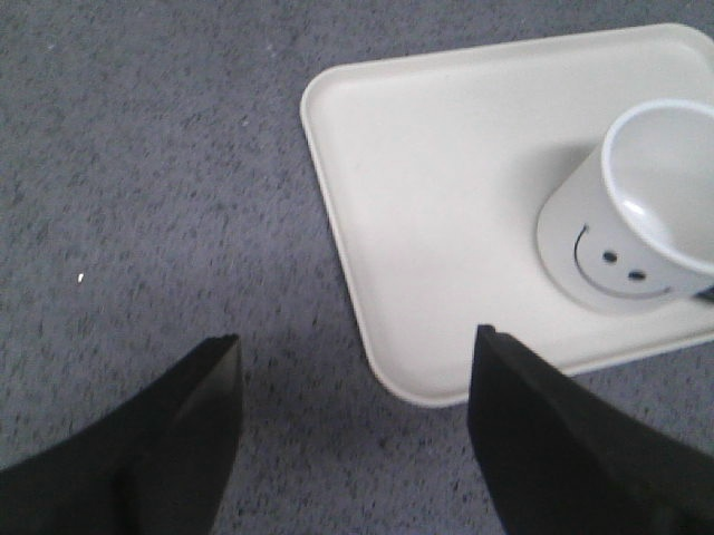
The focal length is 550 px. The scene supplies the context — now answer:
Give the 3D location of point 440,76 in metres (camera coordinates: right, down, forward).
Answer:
(0.054, -0.111, 0.361)

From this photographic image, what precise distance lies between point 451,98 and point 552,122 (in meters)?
0.068

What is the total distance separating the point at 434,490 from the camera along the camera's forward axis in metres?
0.270

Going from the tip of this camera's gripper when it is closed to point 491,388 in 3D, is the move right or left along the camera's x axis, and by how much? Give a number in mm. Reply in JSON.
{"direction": "right", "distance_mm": 26}

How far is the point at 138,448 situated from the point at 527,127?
333 millimetres

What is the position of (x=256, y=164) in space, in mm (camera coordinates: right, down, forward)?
(-60, -47, 324)

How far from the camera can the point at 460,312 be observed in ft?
0.996

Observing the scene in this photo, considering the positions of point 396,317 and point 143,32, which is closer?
point 396,317

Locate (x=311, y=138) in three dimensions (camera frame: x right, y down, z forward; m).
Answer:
(-0.027, -0.062, 0.323)

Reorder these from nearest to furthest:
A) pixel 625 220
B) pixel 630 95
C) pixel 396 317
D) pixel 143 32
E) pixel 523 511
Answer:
pixel 523 511 → pixel 625 220 → pixel 396 317 → pixel 143 32 → pixel 630 95

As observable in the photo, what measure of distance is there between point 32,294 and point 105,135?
98 millimetres

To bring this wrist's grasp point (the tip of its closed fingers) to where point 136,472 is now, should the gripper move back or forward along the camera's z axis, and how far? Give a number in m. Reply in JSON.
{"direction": "back", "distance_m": 0.052}

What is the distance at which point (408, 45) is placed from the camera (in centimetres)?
37.1

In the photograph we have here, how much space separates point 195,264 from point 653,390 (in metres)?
0.257

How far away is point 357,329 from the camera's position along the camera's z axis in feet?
0.968

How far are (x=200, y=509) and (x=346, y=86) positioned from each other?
0.968 feet

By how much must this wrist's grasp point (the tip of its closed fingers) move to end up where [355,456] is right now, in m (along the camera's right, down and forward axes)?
(-0.001, 0.071, 0.155)

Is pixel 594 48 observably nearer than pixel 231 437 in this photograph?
No

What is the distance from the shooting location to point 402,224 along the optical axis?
1.048 ft

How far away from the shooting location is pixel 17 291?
0.280 m

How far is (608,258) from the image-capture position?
0.851ft

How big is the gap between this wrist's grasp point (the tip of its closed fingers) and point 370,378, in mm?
174

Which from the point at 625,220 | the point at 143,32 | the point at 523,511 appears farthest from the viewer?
the point at 143,32

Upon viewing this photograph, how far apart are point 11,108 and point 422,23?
26.0cm

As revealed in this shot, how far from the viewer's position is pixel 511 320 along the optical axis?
30.5 cm

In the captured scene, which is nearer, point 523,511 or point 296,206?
point 523,511

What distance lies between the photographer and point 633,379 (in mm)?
303
